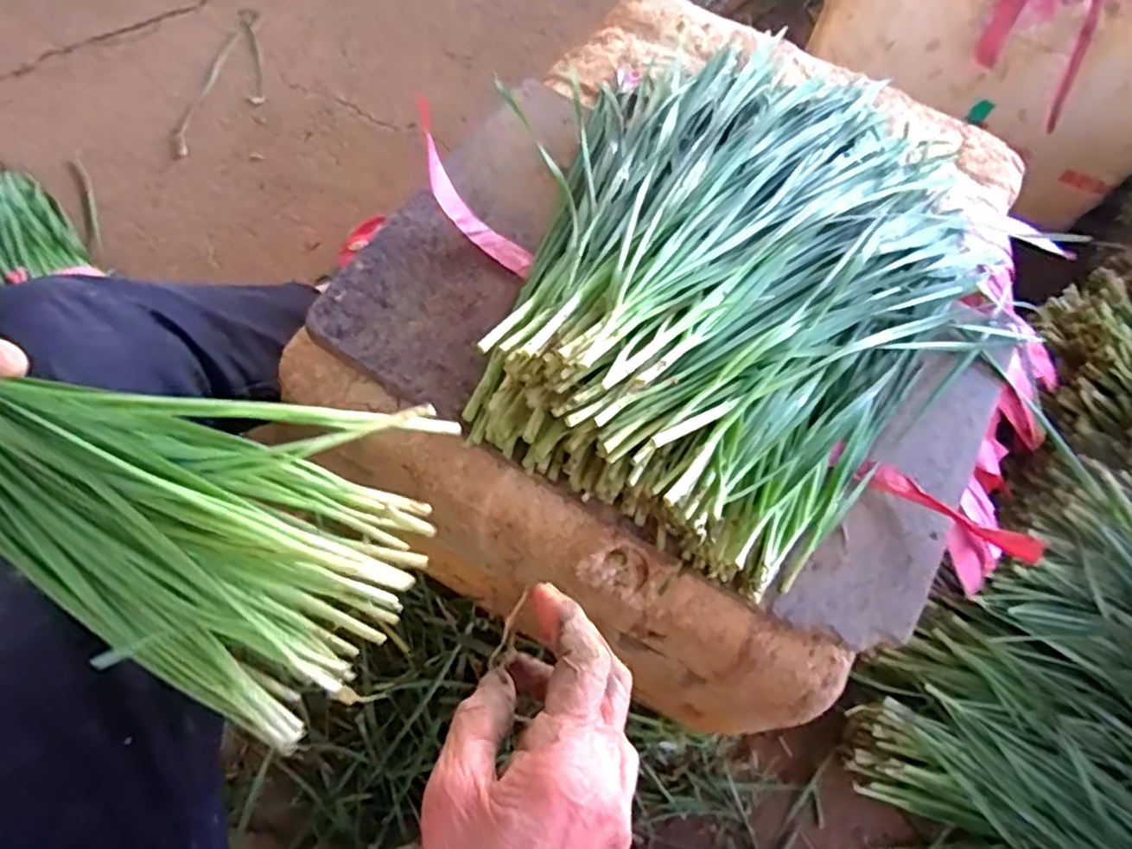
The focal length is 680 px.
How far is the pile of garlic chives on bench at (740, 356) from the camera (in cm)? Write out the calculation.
Endpoints: (877, 86), (523, 468)
Physical size: about 34.5 cm
Apparent size = sqrt((877 - 523)^2 + (468 - 86)^2) = 521 px
Depth = focal length * physical size / apparent size = 680 * 34.5 / 521 = 45.0 cm
